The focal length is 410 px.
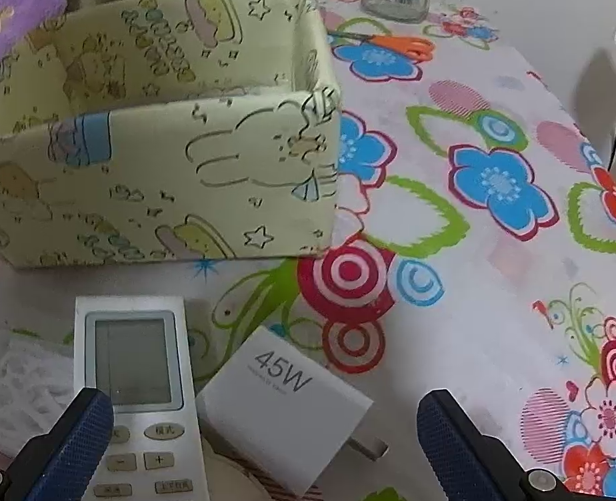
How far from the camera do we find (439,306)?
197 millimetres

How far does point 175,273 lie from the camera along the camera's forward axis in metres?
0.207

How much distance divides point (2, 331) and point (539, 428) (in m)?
0.290

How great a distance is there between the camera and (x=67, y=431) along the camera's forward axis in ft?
0.253

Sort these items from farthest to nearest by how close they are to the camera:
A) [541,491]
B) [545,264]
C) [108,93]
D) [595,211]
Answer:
[108,93] → [595,211] → [545,264] → [541,491]

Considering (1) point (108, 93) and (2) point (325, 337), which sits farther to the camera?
(1) point (108, 93)

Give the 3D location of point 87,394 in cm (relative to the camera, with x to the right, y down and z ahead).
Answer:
(-5.9, 3.9, 9.4)

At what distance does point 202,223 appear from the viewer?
0.178m

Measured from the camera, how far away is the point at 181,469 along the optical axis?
11.5cm

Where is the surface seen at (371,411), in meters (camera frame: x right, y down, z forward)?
(0.029, 0.069, 0.167)

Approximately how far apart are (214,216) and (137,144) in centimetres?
5.0

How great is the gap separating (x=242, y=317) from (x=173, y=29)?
195 millimetres

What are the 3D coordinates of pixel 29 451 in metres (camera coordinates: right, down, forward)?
(-0.061, 0.044, 0.067)

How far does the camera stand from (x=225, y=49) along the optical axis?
0.251 meters

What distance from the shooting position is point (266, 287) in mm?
203

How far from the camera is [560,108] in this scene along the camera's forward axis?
1.046ft

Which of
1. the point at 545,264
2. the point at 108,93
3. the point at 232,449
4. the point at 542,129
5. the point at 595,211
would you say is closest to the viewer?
the point at 232,449

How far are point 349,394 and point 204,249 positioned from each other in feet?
0.321

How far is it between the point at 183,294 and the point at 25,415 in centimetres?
10.1

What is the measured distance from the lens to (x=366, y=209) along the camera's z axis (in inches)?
9.21

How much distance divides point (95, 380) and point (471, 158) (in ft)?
0.847

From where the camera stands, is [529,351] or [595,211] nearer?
[529,351]

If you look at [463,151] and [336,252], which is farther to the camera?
[463,151]
